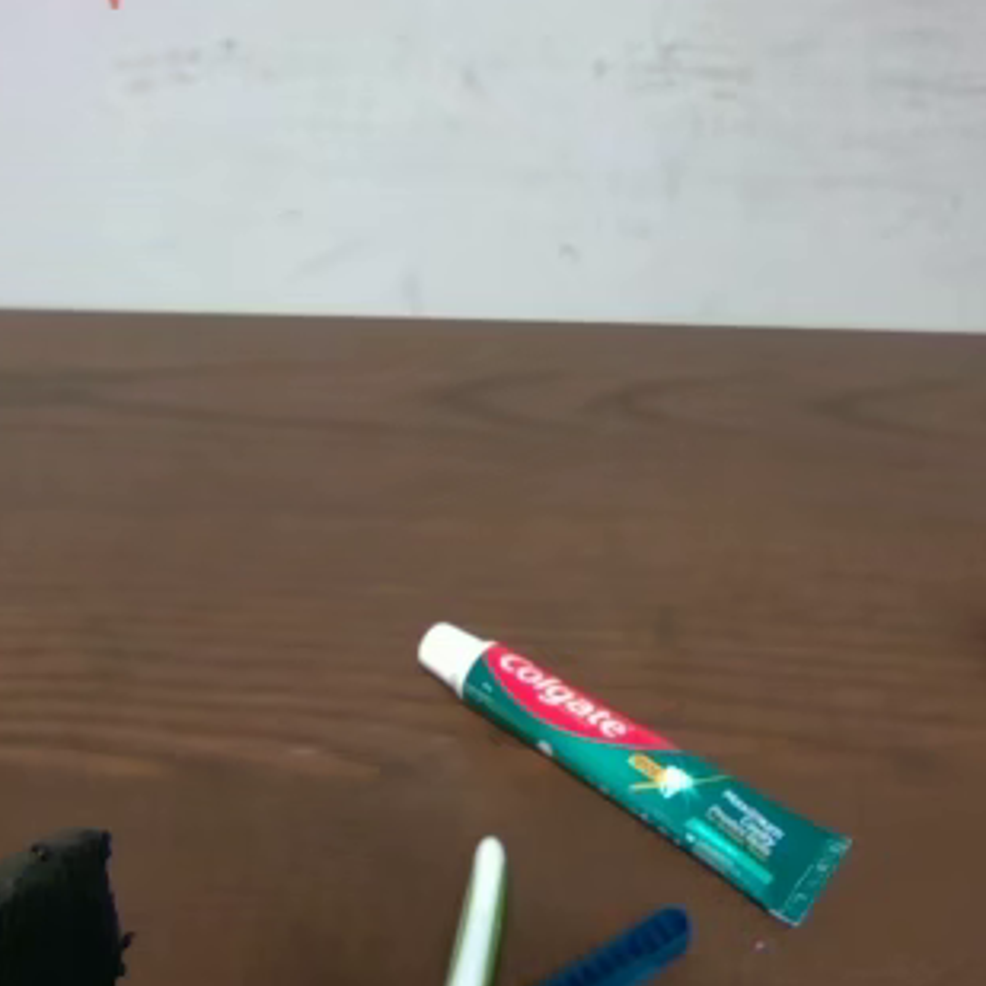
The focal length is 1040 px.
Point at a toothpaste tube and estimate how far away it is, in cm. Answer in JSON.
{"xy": [722, 821], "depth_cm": 28.9}
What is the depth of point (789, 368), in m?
0.571
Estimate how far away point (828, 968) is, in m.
0.266
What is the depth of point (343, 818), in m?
0.300
